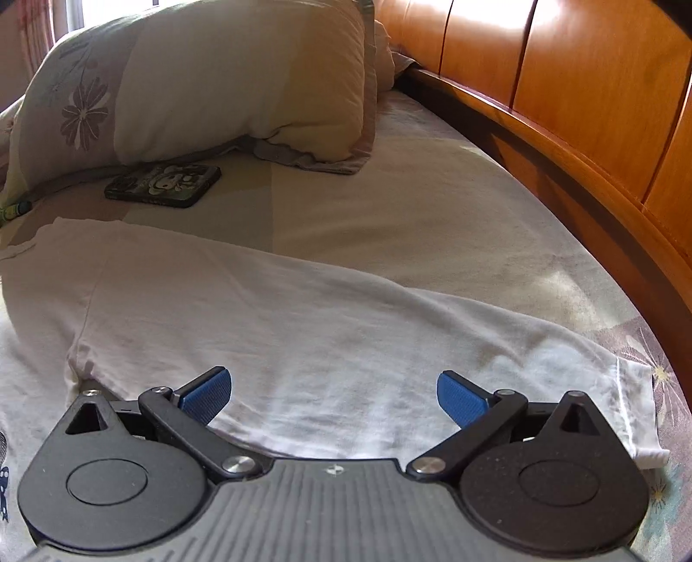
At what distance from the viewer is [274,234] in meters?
0.266

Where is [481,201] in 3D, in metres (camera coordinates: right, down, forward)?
(0.155, -0.101, 0.308)

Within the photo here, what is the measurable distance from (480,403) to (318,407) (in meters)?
0.089

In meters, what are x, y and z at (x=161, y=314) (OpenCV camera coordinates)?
(-0.122, 0.013, 0.203)

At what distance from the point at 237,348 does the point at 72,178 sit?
0.462 m

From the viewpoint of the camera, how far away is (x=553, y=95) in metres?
0.278

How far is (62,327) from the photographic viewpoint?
0.190 m

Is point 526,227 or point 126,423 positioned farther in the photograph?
point 526,227

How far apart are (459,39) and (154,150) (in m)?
0.571

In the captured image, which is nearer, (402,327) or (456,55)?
(402,327)

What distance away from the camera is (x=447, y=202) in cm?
30.1

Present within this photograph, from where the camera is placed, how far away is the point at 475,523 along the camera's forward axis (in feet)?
0.133

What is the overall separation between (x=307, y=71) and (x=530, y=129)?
0.286 meters

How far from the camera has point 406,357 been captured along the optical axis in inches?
7.06

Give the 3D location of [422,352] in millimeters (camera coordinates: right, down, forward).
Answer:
(51, 32, 182)

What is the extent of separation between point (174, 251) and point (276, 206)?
0.105m

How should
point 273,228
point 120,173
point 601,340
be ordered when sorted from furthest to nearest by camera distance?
point 120,173, point 273,228, point 601,340

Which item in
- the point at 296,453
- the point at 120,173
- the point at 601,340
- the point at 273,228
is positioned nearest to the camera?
the point at 296,453

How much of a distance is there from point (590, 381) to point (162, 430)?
23.0 centimetres

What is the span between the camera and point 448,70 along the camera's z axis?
1.652ft

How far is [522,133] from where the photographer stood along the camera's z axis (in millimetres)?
333

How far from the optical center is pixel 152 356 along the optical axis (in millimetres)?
180

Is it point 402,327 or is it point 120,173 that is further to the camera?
point 120,173
